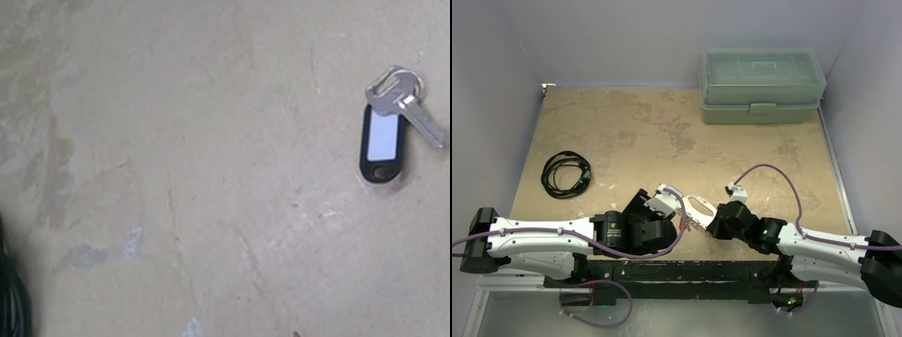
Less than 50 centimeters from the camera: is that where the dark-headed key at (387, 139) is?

yes

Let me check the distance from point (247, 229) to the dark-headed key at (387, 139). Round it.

9 centimeters

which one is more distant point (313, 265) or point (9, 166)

point (9, 166)

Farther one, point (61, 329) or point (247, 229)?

point (61, 329)

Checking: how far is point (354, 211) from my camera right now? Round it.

32 centimeters

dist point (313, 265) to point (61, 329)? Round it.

17 centimeters

